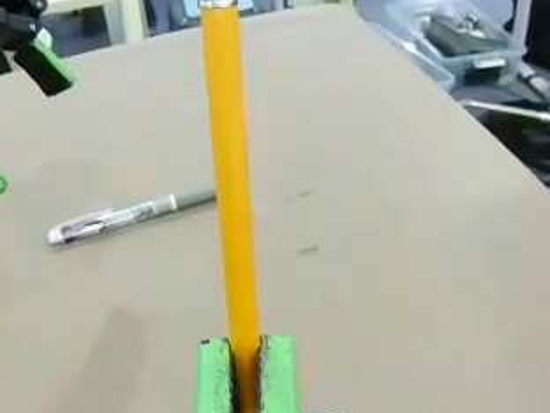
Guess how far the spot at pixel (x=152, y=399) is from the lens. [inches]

Looking through the camera, the spot at pixel (x=152, y=399) is about 12.8 in away.

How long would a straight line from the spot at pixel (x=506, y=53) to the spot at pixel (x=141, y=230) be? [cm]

Measured in 3D, the distance from the spot at pixel (x=506, y=53) to the spot at pixel (x=141, y=230) is 197.2 cm.

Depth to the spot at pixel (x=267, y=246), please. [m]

From where the picture was taken, the spot at pixel (x=267, y=246) is about 0.410 m away.

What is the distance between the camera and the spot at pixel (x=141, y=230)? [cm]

In this image, the depth of the spot at pixel (x=141, y=230) is roughly 42.9 cm.

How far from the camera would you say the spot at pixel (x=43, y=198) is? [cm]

Looking through the camera, the spot at pixel (x=43, y=198) is about 46.2 cm away.

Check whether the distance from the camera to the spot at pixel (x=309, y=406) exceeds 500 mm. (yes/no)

no

